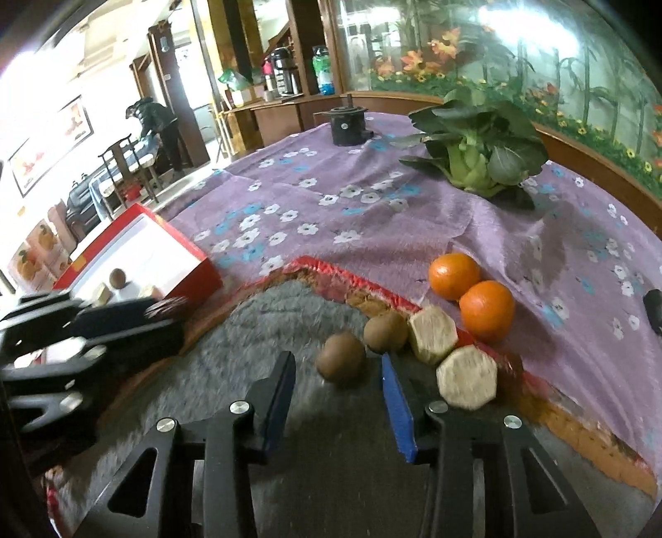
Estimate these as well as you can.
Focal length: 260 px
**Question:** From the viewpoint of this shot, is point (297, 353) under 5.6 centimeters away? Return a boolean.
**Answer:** False

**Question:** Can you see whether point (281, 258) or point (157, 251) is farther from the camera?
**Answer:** point (157, 251)

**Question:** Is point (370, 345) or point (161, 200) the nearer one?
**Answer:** point (370, 345)

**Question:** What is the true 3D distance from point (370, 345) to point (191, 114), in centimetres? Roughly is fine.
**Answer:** 384

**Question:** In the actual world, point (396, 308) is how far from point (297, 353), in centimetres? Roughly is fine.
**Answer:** 6

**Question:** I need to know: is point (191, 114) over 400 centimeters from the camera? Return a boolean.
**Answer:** False

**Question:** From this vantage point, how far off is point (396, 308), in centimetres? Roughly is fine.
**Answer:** 14

